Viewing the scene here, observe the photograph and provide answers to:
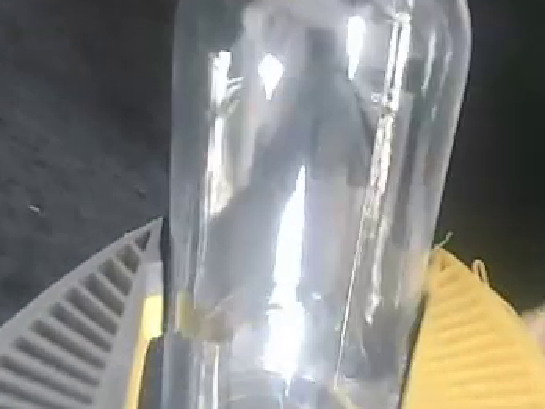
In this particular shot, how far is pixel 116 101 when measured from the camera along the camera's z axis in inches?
5.39

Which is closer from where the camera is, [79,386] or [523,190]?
[79,386]

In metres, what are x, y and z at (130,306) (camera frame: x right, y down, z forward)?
(-0.022, 0.016, 0.111)

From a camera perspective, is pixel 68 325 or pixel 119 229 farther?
pixel 119 229

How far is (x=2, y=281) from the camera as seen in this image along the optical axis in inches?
6.19

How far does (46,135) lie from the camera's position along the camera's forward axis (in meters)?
0.141

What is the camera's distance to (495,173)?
13.9cm

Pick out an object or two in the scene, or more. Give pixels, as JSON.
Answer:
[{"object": "uncapped bottle", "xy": [310, 170]}]

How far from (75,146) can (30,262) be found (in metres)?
0.030

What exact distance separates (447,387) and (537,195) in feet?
0.194

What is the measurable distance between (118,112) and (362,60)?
63 millimetres

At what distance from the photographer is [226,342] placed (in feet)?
0.359

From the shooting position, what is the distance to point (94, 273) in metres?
0.115

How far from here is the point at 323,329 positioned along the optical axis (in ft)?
0.348

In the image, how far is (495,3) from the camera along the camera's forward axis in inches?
4.90

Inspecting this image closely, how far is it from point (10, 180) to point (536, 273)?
0.110 metres

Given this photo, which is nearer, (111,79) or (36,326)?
(36,326)

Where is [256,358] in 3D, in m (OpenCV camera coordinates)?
(-0.002, 0.023, 0.109)
